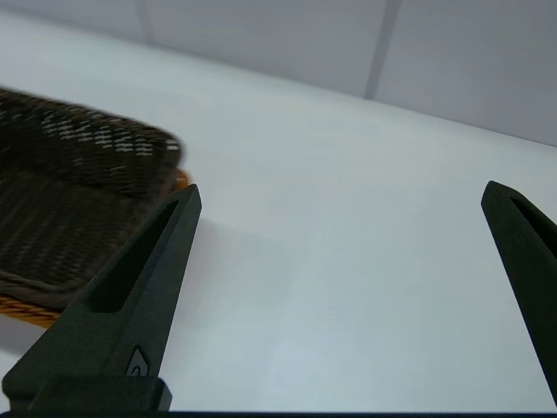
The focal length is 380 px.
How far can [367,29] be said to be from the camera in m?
0.510

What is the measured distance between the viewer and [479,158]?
550 mm

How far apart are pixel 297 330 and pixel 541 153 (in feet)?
1.555

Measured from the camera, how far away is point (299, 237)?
472 mm

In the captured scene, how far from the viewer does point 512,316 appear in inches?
16.11

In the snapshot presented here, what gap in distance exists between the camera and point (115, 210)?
480 mm

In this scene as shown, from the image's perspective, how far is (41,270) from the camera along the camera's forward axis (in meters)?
0.434

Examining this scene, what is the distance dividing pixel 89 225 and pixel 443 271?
1.422 feet

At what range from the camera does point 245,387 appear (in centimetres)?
37.3

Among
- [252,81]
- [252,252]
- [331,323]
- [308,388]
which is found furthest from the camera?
[252,81]

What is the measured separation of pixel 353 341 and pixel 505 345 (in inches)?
6.65

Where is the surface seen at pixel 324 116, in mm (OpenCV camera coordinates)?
(74, -148, 600)

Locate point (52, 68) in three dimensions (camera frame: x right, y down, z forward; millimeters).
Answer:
(-384, -240, 667)

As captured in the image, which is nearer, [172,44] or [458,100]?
[458,100]

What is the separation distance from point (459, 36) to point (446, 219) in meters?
0.241

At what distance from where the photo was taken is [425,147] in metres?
0.563

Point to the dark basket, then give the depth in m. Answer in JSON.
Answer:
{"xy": [21, 192], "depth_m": 0.495}

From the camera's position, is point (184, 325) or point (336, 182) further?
point (336, 182)
